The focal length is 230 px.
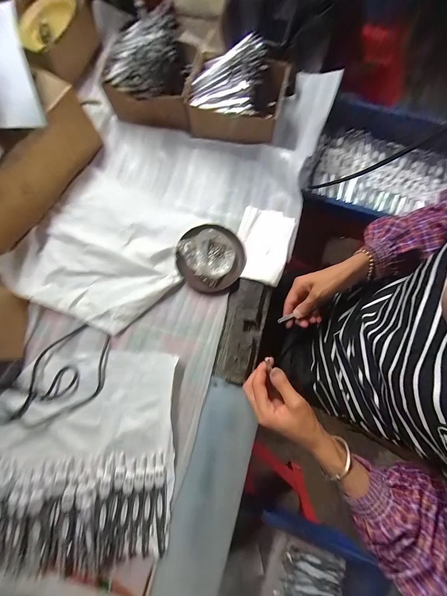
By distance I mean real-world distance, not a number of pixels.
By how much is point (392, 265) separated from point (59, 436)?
0.58 meters

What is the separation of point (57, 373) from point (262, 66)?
61.7 centimetres

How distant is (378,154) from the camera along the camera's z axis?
1.960 feet

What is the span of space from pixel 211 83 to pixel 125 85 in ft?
0.46

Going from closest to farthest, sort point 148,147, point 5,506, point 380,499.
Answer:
point 380,499
point 5,506
point 148,147

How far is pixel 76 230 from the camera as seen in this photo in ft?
1.32

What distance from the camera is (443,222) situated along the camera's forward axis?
34.1cm

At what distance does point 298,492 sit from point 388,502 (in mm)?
599

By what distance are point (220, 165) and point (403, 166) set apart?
1.635ft

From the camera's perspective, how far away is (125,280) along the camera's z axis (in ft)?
1.30

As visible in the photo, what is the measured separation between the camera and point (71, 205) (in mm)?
412

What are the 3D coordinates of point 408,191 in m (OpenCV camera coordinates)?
(0.462, -0.268, 0.576)

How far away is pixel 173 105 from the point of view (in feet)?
1.30

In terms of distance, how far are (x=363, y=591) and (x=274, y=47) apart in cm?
101.8

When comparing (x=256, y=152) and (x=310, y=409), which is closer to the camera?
(x=310, y=409)

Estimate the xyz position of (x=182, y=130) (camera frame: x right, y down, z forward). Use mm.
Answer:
(-79, -324, 445)

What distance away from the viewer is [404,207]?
573 millimetres

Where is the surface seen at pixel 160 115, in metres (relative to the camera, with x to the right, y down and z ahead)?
(-0.115, -0.334, 0.421)

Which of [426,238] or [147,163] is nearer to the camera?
[426,238]

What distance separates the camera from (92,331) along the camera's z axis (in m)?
0.38

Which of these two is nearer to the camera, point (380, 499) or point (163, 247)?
point (380, 499)

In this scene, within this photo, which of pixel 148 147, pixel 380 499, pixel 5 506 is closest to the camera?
pixel 380 499

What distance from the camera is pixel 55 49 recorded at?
0.42 meters
